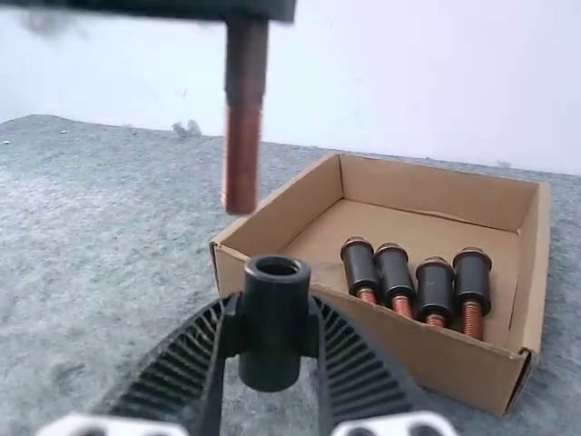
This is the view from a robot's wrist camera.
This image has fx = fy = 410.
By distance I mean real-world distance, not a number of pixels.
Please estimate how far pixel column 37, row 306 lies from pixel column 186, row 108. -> 32.7 cm.
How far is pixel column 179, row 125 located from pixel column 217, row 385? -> 48.2 cm.
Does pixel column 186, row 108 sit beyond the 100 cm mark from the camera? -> No.
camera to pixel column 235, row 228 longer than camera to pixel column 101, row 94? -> No.
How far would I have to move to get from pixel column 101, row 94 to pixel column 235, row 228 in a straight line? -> 43.5 cm.
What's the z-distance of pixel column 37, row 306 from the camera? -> 24.3 cm.
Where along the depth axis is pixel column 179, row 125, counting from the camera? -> 52.7 cm.
